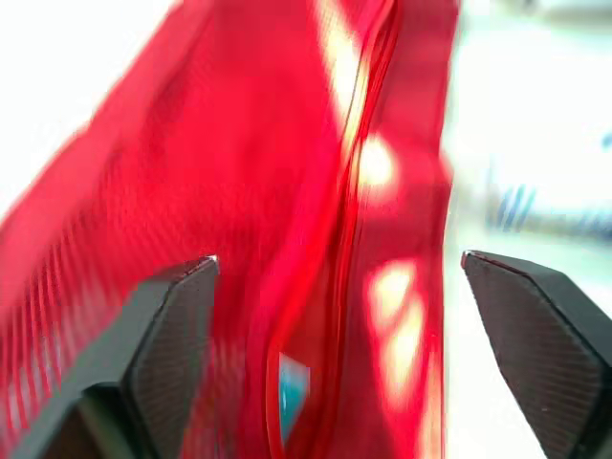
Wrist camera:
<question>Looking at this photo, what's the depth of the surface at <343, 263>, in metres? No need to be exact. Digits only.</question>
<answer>0.13</answer>
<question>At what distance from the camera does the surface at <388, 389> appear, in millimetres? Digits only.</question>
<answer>115</answer>
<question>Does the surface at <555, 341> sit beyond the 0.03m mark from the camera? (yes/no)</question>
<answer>Yes</answer>
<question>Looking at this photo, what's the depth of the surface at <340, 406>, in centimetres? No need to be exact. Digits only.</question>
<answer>11</answer>
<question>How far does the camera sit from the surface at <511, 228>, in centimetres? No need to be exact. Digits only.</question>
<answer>14</answer>
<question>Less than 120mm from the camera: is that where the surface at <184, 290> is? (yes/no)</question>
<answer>Yes</answer>
